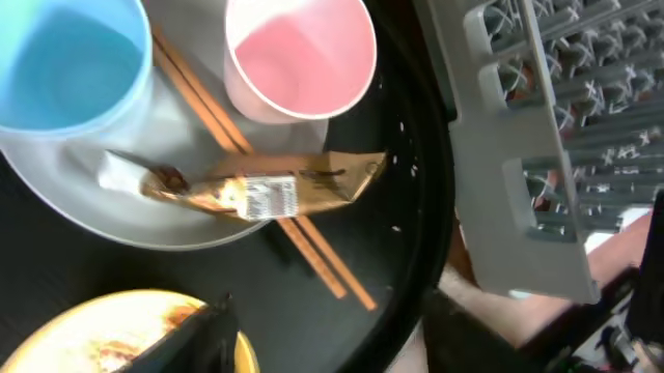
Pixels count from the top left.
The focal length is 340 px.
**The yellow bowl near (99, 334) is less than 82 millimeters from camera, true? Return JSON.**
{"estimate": false}

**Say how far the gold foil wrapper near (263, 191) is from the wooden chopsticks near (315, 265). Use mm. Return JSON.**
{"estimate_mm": 69}

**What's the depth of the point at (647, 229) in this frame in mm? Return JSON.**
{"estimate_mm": 432}

